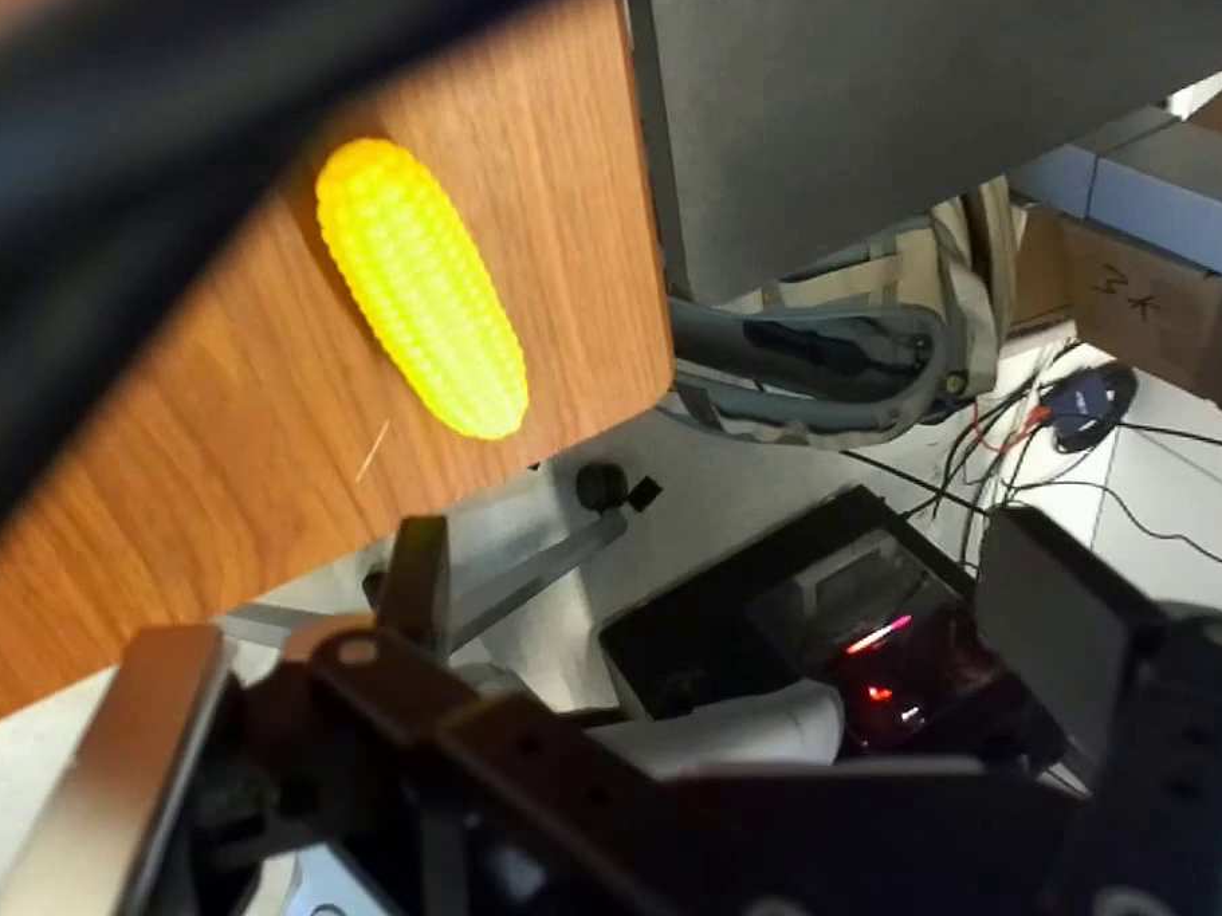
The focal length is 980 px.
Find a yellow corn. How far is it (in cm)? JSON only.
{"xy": [396, 236], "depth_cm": 23.3}
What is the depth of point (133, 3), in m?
0.204
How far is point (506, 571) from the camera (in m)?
1.440
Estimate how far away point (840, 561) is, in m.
1.574
